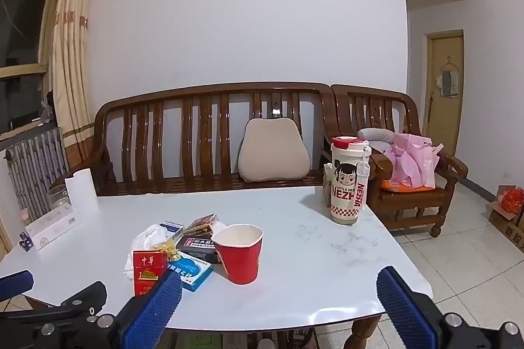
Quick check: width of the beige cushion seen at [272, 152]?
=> 0.39 meters.
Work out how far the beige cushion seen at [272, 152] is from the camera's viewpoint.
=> 1.37 meters.
